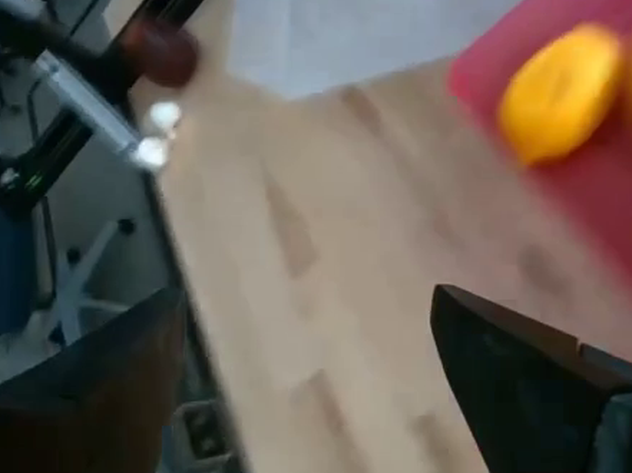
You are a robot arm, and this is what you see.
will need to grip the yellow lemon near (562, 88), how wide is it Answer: Around 0.049 m.
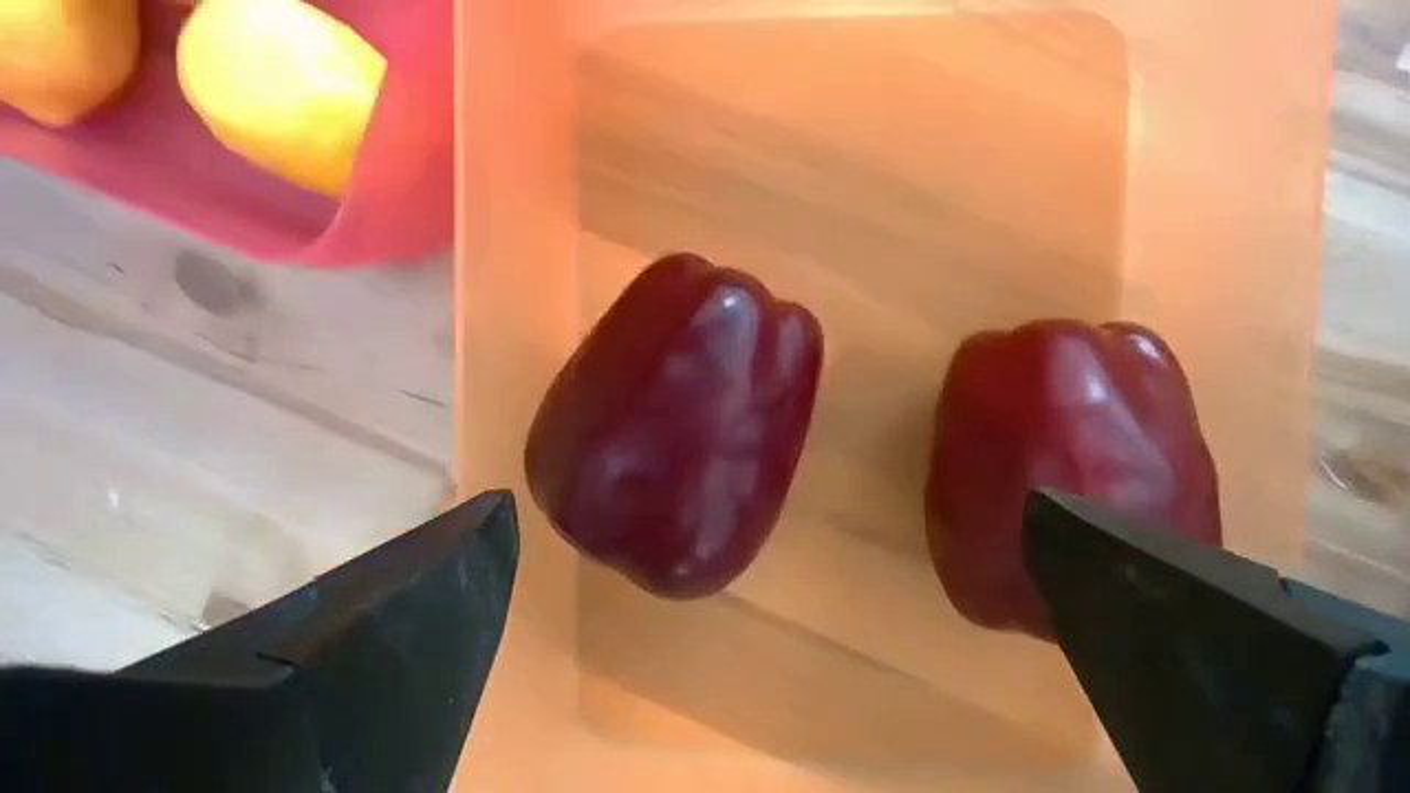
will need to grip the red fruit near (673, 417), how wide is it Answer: Around 0.062 m.
